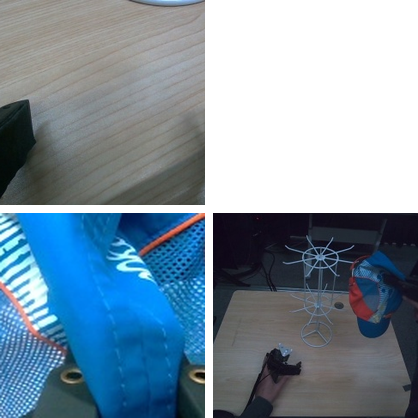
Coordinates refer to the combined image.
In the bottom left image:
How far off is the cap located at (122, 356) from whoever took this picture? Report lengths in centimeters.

7 centimeters

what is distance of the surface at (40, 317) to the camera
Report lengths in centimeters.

10 centimeters

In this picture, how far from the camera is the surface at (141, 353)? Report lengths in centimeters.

7 centimeters

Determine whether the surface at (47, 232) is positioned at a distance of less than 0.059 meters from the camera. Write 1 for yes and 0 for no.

0

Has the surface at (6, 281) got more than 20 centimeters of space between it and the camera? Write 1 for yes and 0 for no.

0

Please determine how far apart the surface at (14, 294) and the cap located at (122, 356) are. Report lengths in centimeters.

5 centimeters

